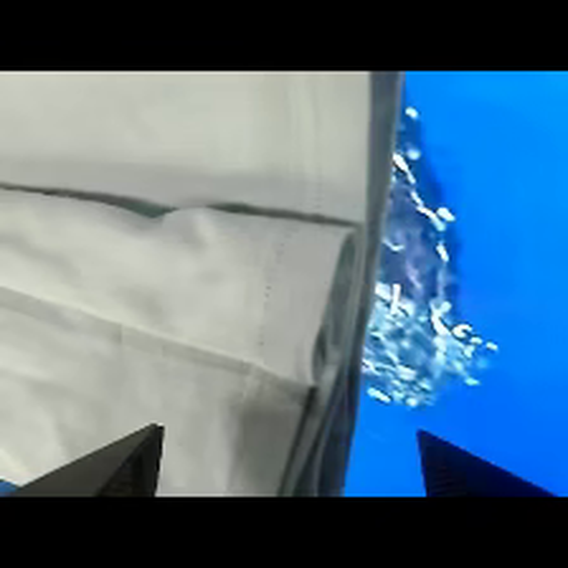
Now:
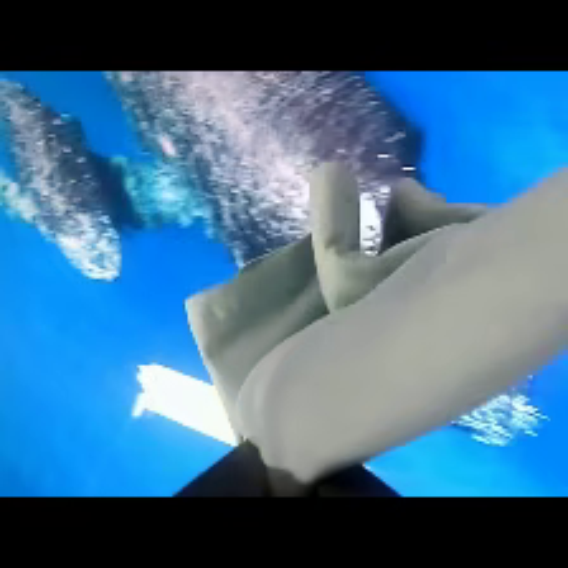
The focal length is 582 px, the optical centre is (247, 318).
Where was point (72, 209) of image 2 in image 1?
out of view
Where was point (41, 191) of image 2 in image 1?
out of view
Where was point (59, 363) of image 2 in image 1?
out of view
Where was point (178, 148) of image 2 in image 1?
out of view
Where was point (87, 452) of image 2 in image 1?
out of view
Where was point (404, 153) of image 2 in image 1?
out of view
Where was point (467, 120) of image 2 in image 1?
out of view
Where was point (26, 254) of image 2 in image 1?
out of view
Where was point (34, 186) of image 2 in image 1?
out of view
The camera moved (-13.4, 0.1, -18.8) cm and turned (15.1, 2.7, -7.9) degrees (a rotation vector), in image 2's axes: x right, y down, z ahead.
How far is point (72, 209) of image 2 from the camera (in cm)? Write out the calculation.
Match in image 1: out of view, so can't triangulate
Depth ~ 53.2 cm
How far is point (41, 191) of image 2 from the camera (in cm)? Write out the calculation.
Match in image 1: out of view, so can't triangulate
Depth ~ 55.0 cm
